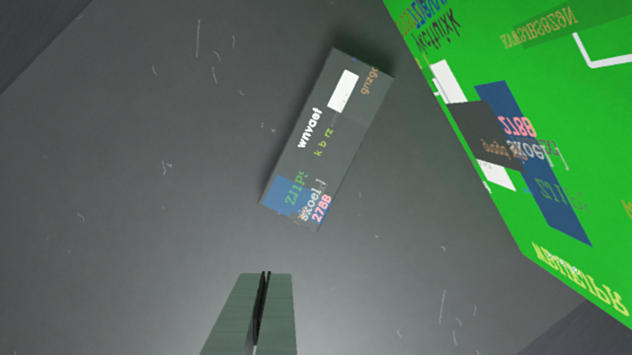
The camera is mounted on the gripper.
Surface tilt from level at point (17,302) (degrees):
0 degrees
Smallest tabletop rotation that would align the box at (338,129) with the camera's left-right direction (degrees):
64 degrees
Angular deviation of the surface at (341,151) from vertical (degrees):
90 degrees
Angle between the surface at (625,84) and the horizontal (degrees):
90 degrees
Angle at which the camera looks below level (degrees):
82 degrees
